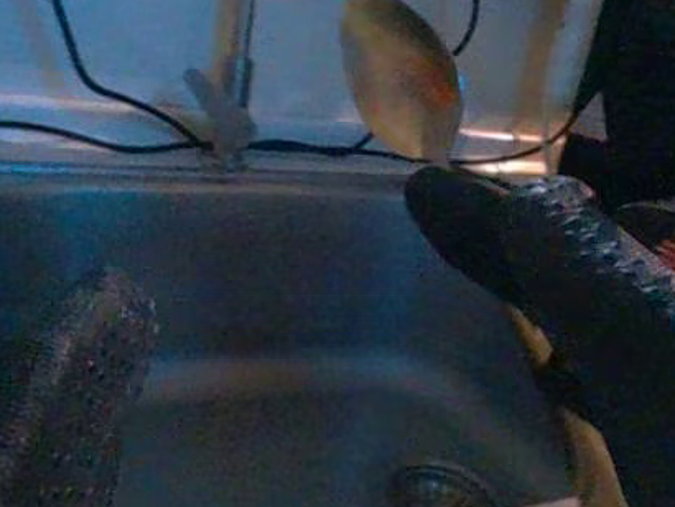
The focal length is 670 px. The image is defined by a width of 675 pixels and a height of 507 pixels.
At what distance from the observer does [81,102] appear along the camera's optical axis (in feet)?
1.72

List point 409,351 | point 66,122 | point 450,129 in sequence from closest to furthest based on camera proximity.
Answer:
1. point 450,129
2. point 66,122
3. point 409,351

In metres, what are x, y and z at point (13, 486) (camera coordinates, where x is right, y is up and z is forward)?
(-0.032, -0.023, 0.063)

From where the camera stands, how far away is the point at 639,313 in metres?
0.08

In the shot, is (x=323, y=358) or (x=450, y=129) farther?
(x=323, y=358)

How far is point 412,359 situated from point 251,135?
24.6 centimetres

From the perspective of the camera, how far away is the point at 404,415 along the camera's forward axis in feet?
1.85

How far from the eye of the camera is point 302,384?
563 mm

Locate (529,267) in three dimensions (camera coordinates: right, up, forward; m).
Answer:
(0.028, -0.002, 0.099)

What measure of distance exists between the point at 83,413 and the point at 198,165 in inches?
18.81

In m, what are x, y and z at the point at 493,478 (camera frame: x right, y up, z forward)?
(0.121, -0.175, 0.515)

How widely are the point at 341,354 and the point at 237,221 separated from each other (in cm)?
15.7

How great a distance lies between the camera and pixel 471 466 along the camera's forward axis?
524 millimetres

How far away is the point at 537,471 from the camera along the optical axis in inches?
20.05

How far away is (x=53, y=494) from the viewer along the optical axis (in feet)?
0.23

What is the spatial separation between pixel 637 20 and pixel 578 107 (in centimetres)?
8.5

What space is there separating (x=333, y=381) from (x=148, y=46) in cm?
32.2

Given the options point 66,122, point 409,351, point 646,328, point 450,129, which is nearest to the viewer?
point 646,328

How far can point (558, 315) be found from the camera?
92 millimetres

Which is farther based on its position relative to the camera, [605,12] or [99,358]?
[605,12]

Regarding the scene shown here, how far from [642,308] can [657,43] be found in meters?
0.55

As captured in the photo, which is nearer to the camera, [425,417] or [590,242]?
[590,242]

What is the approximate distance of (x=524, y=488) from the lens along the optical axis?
504 mm
